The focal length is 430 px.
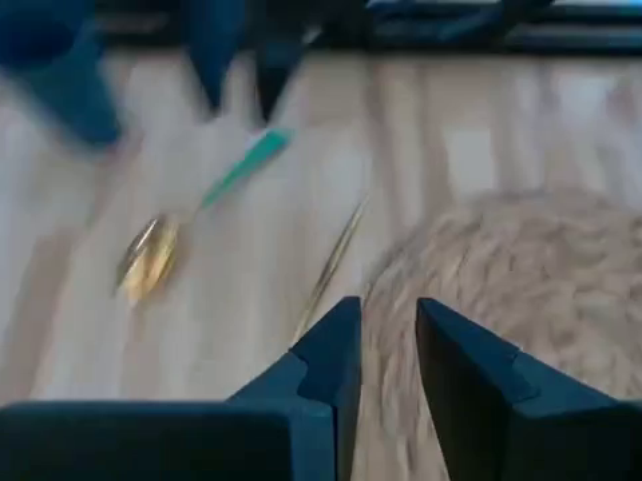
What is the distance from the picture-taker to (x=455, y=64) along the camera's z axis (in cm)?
46.6

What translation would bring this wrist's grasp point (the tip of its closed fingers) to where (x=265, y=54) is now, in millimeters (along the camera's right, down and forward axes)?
(-46, -112, 108)

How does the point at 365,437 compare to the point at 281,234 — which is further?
the point at 281,234

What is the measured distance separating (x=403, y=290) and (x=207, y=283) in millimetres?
152

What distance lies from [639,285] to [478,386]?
0.343 meters

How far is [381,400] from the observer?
28.9 cm

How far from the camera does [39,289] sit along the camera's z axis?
13.63 inches

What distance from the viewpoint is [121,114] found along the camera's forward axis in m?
0.428

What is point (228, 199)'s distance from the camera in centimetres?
38.3

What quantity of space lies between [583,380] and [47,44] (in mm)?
481

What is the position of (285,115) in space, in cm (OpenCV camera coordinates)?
(-3.4, -12.3, 43.1)

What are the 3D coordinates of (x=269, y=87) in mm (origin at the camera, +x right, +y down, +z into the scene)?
(-26, -78, 224)

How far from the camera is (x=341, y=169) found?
15.65 inches

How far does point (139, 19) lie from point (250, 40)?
341 millimetres

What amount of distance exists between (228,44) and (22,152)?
0.271 meters

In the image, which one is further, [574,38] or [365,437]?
[574,38]

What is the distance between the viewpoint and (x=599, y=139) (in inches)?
16.25

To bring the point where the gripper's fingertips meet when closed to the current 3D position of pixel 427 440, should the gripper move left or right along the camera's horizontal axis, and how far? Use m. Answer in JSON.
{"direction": "right", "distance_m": 0.051}

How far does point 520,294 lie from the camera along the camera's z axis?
0.323m

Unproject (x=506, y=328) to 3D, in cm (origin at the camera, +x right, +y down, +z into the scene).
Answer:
(13.8, 6.5, 31.1)

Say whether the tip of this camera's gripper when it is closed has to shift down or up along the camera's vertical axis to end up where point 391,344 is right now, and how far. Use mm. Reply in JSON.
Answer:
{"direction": "down", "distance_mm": 54}

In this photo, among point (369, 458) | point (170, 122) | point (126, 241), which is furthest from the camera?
point (170, 122)

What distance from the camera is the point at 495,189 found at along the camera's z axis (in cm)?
38.4

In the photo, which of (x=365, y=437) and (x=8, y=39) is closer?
(x=365, y=437)

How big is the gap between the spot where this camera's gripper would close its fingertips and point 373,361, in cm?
20.5

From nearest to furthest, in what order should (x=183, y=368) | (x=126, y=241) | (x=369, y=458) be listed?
1. (x=369, y=458)
2. (x=183, y=368)
3. (x=126, y=241)

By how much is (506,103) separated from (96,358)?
1.429 feet
